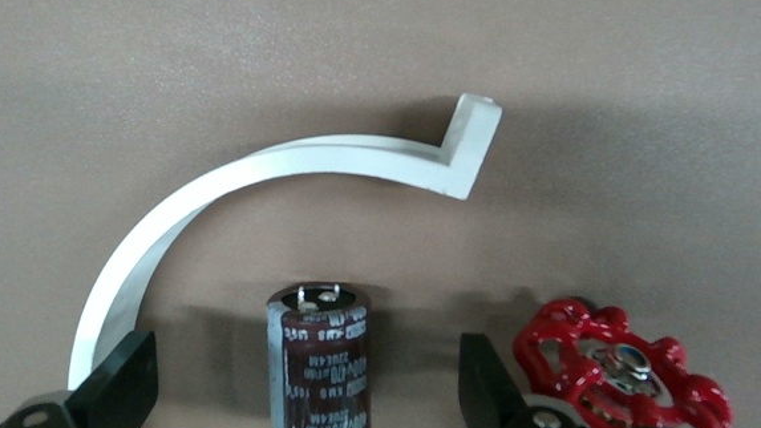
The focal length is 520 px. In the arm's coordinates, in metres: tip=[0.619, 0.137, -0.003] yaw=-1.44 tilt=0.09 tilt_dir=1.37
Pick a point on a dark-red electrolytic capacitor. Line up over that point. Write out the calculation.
Dark-red electrolytic capacitor: pixel (319, 374)
Going straight down, the gripper lands at: (307, 361)
Gap right in the picture ~ 0.007 m
Gap up in the picture ~ 0.008 m, after correcting for the viewing angle (in raw pixels, the point is below the landing spot)
Picture right, in the arm's axes = (cos(yaw), sin(yaw)) = (cos(-1.44), sin(-1.44)) = (0.130, -0.991)
Picture up, in the arm's axes = (-sin(yaw), cos(yaw)) = (0.991, 0.130)
Move = gap right * picture right + gap up * picture up = 0.007 * (0.130, -0.991) + 0.008 * (0.991, 0.130) = (0.009, -0.006) m
Goal = tip + move = (0.619, 0.137) + (0.009, -0.006) = (0.628, 0.131) m
Distance to move = sqrt(0.009**2 + (-0.006)**2) = 0.011 m
Lined up before the move (within 0.02 m)? 0.011 < 0.02, so yes
